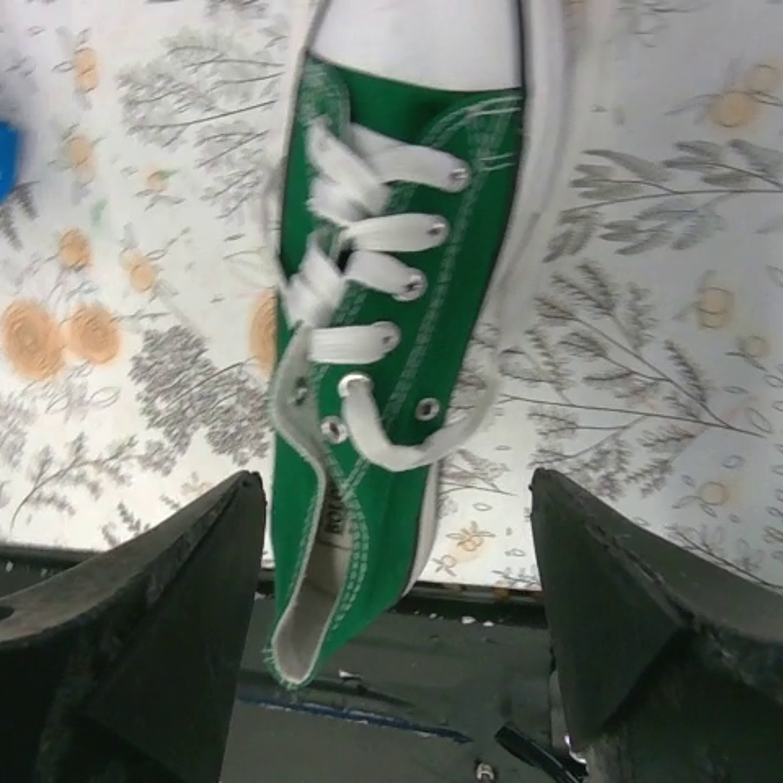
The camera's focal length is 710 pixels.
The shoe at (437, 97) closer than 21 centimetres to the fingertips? Yes
